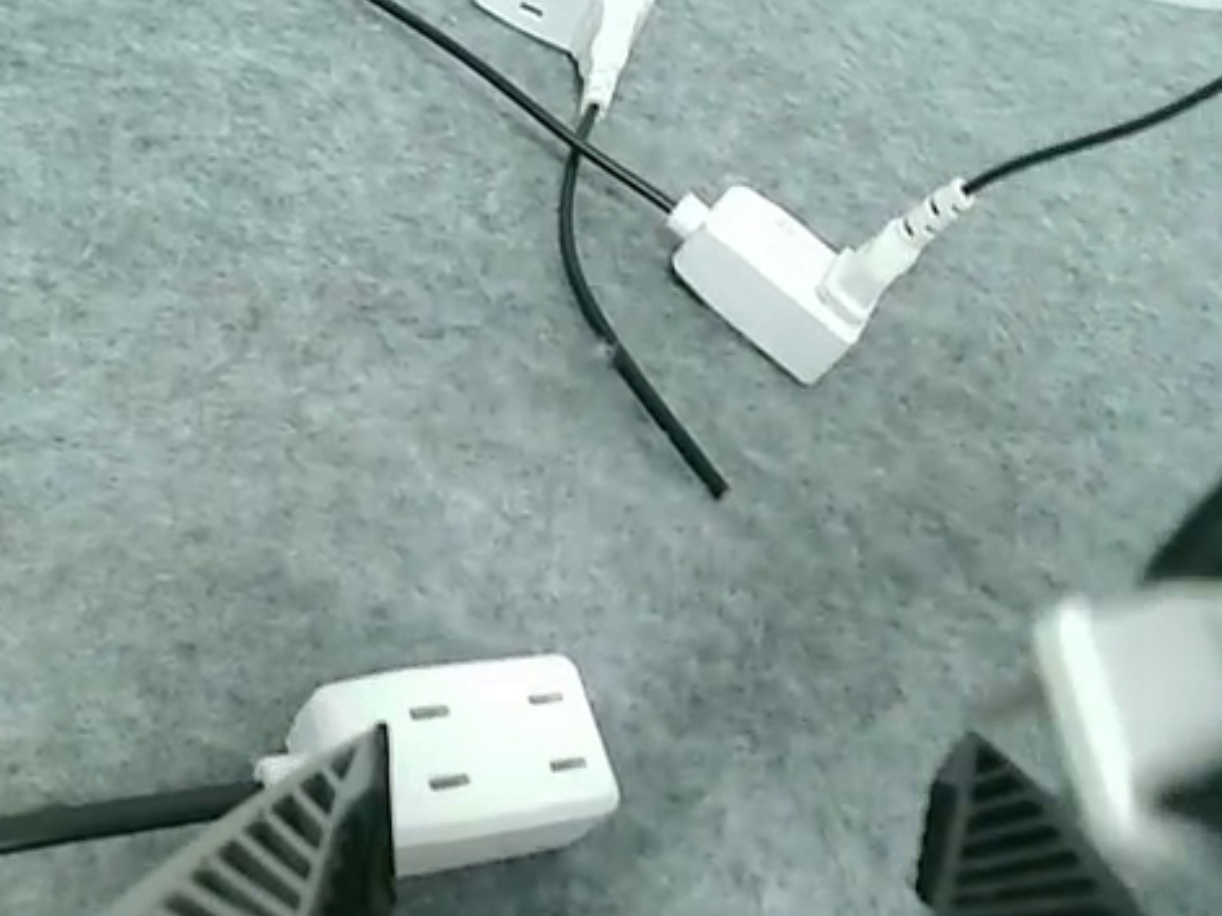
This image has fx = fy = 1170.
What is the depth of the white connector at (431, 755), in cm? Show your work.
Real size ≈ 3.1 cm
Edge pixels: (415, 672), (454, 865)
Size in the image = √((454 - 415)² + (865 - 672)²) = 197 px
Distance from the camera = focal length × real size / size in the image = 1170 × 3.1 / 197 = 18.4 cm
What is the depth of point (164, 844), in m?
0.178
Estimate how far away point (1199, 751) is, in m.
0.102
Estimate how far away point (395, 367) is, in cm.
25.0
